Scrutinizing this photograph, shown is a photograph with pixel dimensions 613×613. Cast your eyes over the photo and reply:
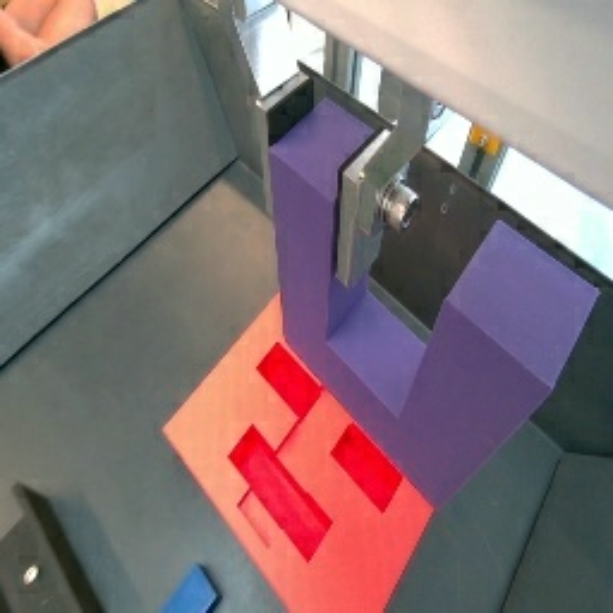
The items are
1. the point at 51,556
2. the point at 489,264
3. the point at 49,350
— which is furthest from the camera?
the point at 49,350

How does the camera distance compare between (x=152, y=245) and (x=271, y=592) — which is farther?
(x=152, y=245)

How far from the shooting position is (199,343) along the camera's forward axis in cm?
46.9

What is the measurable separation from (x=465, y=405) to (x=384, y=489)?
276 mm

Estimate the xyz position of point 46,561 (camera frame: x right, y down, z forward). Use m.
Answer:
(-0.222, 0.168, 0.324)

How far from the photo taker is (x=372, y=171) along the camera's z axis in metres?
0.112

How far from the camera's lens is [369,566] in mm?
318

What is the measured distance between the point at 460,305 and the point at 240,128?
0.530 metres

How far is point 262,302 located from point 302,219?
0.360 meters

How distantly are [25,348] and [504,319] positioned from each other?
0.543 metres

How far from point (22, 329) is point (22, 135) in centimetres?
18.1

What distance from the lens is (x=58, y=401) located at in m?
0.436

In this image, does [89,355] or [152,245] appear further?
[152,245]

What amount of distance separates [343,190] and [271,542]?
279 millimetres

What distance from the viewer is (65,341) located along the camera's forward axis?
18.47 inches

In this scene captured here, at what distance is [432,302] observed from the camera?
1.508ft

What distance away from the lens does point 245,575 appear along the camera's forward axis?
36.2cm

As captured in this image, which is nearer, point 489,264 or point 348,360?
point 489,264

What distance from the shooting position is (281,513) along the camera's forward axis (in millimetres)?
374

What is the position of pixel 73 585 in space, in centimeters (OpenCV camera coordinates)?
(-19.9, 18.4, 32.4)

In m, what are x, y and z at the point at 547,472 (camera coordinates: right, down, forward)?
(0.269, 0.136, 0.403)

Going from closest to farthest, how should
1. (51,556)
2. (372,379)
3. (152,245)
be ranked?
(372,379), (51,556), (152,245)

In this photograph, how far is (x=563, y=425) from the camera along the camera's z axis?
396 millimetres
